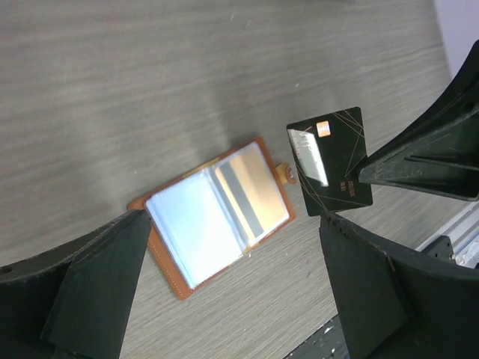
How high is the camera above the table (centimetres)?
27.7 centimetres
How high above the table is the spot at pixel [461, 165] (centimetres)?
17.6 centimetres
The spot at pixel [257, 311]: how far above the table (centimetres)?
0.0 centimetres
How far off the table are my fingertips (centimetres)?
14.3 centimetres
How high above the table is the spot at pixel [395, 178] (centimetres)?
14.2 centimetres
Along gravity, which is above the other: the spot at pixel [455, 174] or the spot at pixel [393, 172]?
The spot at pixel [455, 174]
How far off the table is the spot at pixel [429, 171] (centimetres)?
15.8 centimetres
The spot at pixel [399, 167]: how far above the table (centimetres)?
14.6 centimetres
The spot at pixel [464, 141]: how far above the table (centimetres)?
17.8 centimetres
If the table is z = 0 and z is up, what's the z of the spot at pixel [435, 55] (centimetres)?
0.0 centimetres
